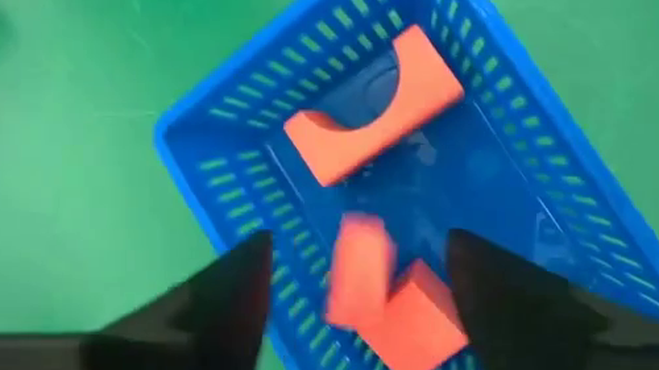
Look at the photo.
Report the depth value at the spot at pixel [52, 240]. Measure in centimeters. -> 23.7 centimeters
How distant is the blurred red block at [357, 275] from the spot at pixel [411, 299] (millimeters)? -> 20 millimeters
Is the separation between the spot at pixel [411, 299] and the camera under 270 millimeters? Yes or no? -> yes
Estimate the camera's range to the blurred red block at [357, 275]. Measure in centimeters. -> 14.9 centimeters
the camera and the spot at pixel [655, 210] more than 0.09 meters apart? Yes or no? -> yes
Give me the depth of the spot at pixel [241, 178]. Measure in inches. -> 6.6 inches
